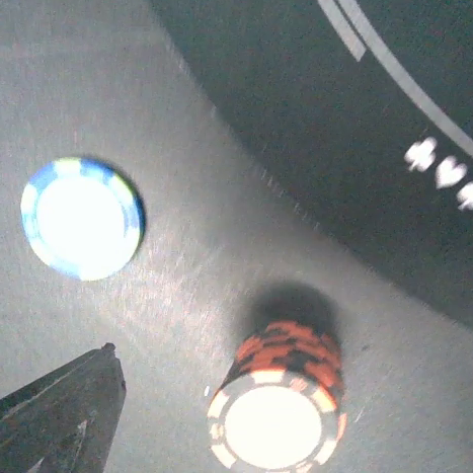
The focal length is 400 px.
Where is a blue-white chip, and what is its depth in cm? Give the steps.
Pixel: (80, 210)
Opposite edges: (36, 173), (126, 263)
Apparent size = sqrt((126 - 36)^2 + (263 - 173)^2) = 127 px
Actual size: about 4.1 cm
Depth = focal length * actual size / apparent size = 400 * 4.1 / 127 = 12.9 cm
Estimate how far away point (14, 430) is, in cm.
6.1
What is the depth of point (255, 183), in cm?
13.0
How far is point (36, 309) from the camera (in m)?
0.142
